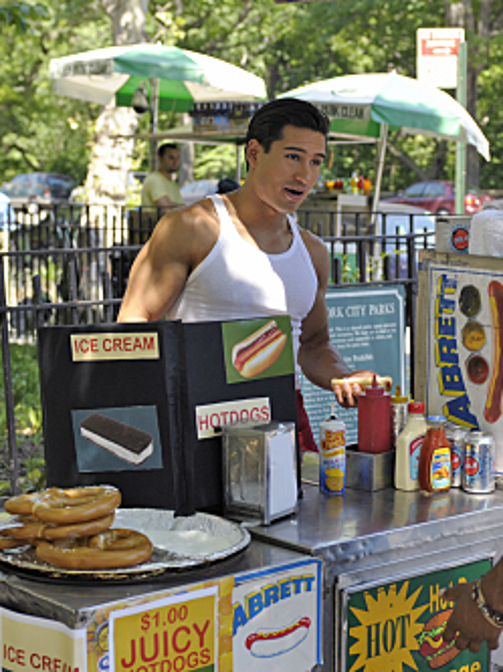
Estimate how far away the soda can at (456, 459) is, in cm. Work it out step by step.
Edge pixels: (457, 425), (450, 487)
Real size ≈ 19.7 cm
Apparent size = sqrt((457 - 450)^2 + (487 - 425)^2) = 62 px
Focal length ≈ 970 px
Distance from the camera = focal length * real size / apparent size = 970 * 19.7 / 62 = 308.2 cm
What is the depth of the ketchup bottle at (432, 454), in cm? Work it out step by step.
Edge pixels: (434, 416), (434, 491)
Real size ≈ 23.5 cm
Apparent size = 491 - 416 = 75 px
Distance from the camera = focal length * real size / apparent size = 970 * 23.5 / 75 = 303.9 cm
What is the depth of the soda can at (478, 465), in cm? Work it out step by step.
Edge pixels: (478, 430), (478, 493)
Real size ≈ 19.6 cm
Apparent size = 493 - 430 = 63 px
Distance from the camera = focal length * real size / apparent size = 970 * 19.6 / 63 = 301.8 cm
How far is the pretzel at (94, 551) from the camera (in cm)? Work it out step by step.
Edge pixels: (36, 554), (152, 545)
Real size ≈ 26.4 cm
Apparent size = sqrt((152 - 36)^2 + (554 - 545)^2) = 116 px
Distance from the camera = focal length * real size / apparent size = 970 * 26.4 / 116 = 220.8 cm
